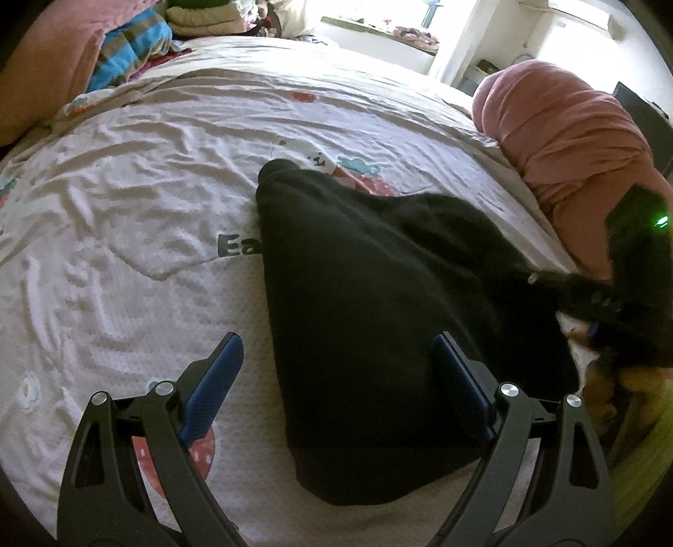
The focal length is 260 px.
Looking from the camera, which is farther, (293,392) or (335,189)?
(335,189)

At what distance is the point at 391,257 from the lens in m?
0.168

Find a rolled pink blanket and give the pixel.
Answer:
(563, 139)

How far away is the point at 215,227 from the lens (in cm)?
20.3

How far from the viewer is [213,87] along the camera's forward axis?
13.64 inches

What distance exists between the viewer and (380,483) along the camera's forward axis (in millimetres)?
87

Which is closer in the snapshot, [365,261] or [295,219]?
[365,261]

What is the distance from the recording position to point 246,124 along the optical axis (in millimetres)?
306

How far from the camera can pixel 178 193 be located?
0.692ft

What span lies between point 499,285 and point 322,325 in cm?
13.7

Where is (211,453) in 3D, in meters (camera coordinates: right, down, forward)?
(-0.072, 0.107, 0.108)

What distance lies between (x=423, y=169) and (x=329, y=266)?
28.8 centimetres

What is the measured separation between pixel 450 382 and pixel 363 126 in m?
0.409

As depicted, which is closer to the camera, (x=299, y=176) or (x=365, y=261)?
(x=365, y=261)

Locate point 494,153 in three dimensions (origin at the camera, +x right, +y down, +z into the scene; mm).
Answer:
(352, -253, 454)

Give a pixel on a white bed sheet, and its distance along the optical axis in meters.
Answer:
(126, 236), 0.172 meters

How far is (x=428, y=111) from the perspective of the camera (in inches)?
24.01

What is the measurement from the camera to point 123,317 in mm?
138

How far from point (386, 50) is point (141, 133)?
8.829ft
